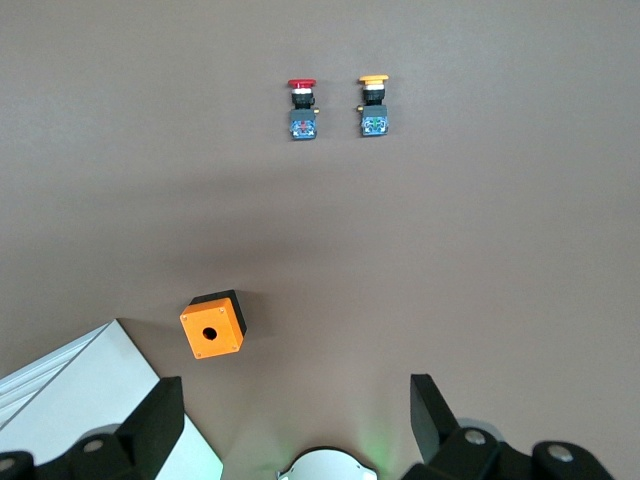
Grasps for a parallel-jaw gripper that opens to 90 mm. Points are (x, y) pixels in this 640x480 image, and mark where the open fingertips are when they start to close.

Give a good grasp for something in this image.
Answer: [[353, 107], [391, 105]]

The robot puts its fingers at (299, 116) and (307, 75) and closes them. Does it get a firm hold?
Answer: No

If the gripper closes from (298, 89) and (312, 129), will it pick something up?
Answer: No

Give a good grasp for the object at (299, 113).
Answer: [[285, 110], [325, 108]]

